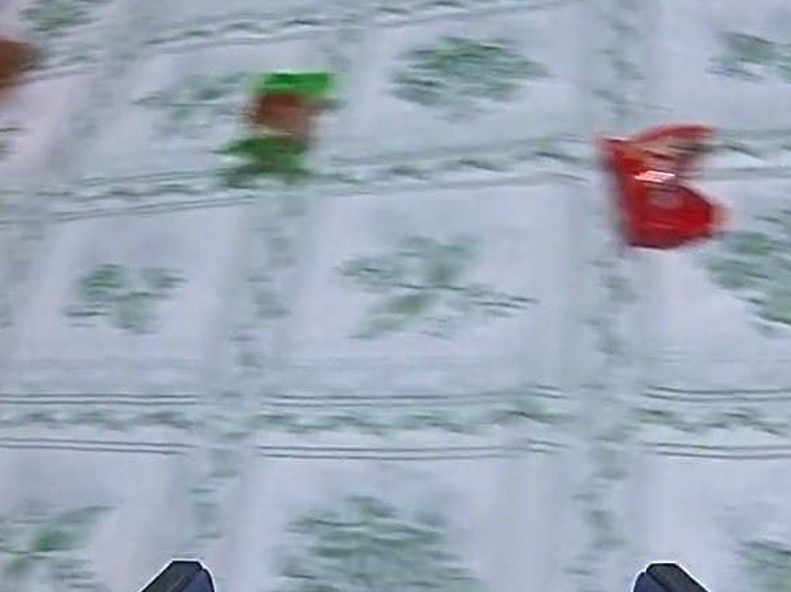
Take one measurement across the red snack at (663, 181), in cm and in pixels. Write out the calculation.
Actual size ~ 3.3 cm
Endpoints: (654, 128), (676, 247)
Size in the image = sqrt((676 - 654)**2 + (247 - 128)**2) = 121 px
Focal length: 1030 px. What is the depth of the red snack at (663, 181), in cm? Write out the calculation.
Depth = focal length * actual size / size in the image = 1030 * 3.3 / 121 = 28.1 cm
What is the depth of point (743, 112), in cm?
29.2
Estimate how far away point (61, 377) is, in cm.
29.9
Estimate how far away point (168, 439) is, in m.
0.275
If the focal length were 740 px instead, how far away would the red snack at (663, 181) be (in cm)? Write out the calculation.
Depth = focal length * actual size / size in the image = 740 * 3.3 / 121 = 20.2 cm
